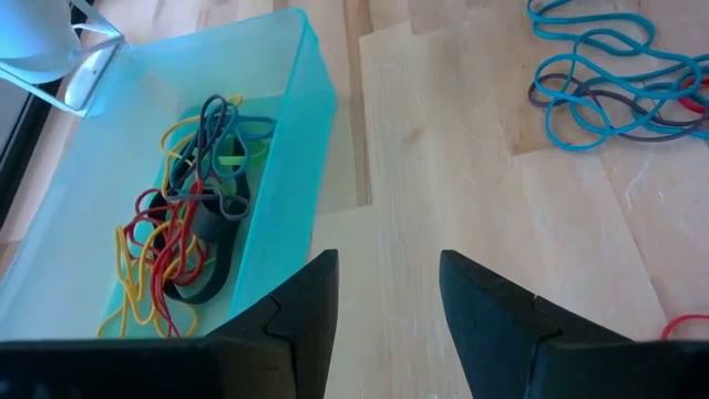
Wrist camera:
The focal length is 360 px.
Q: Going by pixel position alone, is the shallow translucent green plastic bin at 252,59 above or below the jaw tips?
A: above
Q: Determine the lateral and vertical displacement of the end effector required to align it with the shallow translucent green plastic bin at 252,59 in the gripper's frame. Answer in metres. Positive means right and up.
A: (-0.091, 0.065)
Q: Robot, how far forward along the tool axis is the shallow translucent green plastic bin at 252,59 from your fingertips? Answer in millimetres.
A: 197
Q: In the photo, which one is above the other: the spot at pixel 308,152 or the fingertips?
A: the spot at pixel 308,152
